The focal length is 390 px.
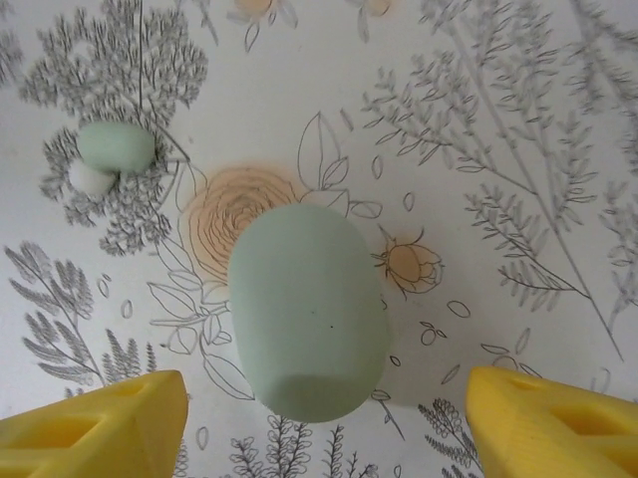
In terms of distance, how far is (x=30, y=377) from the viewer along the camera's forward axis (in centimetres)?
12.2

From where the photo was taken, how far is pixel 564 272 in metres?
0.133

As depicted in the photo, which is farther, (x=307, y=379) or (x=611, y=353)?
(x=611, y=353)

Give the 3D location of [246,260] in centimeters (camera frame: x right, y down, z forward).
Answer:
(-2.0, 0.6, 10.4)

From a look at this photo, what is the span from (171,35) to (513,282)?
0.467 ft

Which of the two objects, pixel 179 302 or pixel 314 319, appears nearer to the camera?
pixel 314 319

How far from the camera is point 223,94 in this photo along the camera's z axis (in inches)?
5.09

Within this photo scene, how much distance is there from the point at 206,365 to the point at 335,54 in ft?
0.368

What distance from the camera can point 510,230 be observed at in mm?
132

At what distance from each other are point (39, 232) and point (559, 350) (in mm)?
177

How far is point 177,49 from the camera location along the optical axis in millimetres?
129

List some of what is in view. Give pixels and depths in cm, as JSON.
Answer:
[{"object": "small pale green bud", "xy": [116, 149], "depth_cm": 11.5}, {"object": "closed pale green oval case", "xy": [307, 309], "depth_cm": 10.0}]

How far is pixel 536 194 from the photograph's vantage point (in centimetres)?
13.3

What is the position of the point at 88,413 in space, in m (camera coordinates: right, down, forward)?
(-0.043, 0.032, 0.070)

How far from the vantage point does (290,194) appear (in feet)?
0.423

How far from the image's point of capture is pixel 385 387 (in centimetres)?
12.8

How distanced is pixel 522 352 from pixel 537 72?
0.320ft
